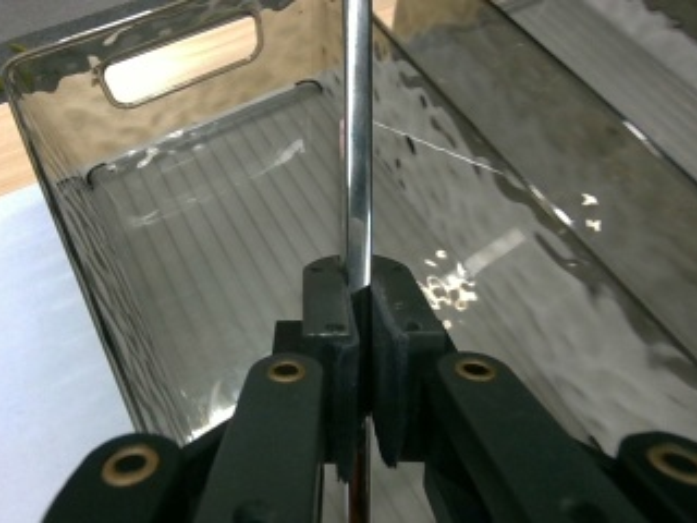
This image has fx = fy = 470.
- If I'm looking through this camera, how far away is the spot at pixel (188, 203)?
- 247 mm.
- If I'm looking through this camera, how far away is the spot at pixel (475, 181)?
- 198 mm.
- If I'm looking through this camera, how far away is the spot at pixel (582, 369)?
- 193 mm.
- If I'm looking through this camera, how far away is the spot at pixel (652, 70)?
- 313 mm.
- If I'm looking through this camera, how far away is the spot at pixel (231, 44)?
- 247 mm.
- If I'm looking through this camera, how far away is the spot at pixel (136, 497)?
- 50 mm.
